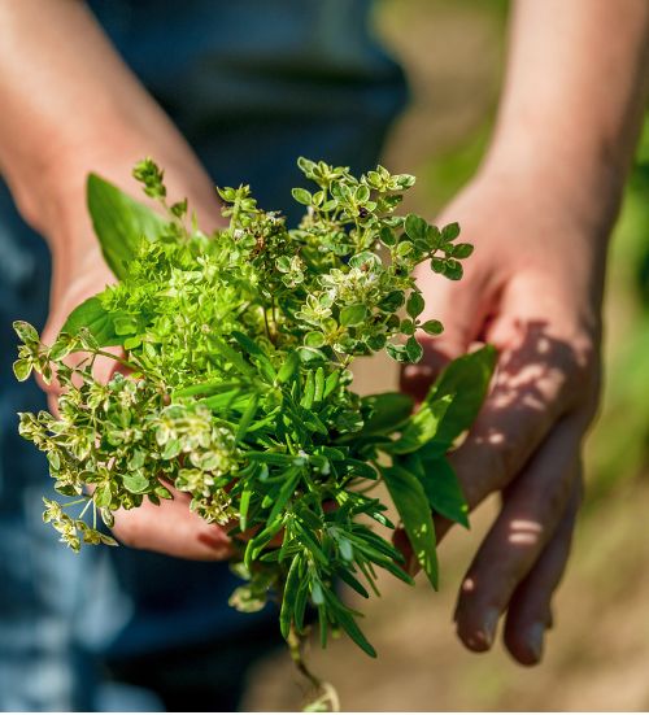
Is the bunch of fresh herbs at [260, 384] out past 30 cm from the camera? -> yes
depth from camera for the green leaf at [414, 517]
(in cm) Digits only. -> 54.3
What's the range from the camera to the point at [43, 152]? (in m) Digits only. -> 0.651
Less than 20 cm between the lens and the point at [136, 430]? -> no
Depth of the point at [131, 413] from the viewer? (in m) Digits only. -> 0.492
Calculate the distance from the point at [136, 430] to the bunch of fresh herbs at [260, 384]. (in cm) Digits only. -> 4.2
